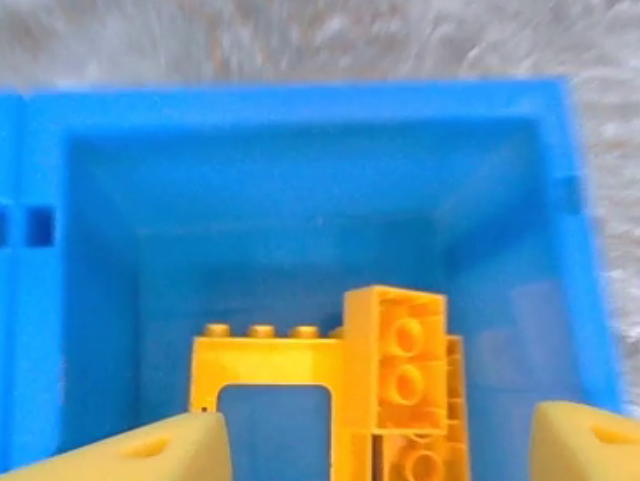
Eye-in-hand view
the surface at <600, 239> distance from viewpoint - 31 cm
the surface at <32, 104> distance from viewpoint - 18 cm
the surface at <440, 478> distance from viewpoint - 25 cm
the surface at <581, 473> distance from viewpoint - 7 cm
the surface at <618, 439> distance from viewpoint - 8 cm
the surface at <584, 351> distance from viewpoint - 18 cm
